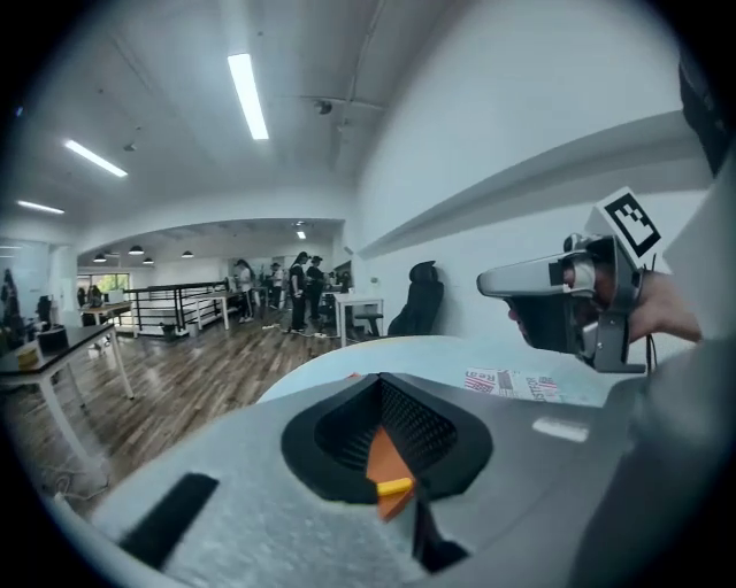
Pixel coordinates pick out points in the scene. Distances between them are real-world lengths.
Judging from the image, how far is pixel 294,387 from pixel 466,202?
Straight line: 1253 mm.
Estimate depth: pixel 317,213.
Somewhere near 3053 mm.
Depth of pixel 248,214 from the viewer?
Pixel 248,214 sits about 2716 mm away.
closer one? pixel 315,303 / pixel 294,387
Pixel 294,387 is closer.
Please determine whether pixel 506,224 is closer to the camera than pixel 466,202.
Yes.
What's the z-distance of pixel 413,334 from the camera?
1178 mm or so.
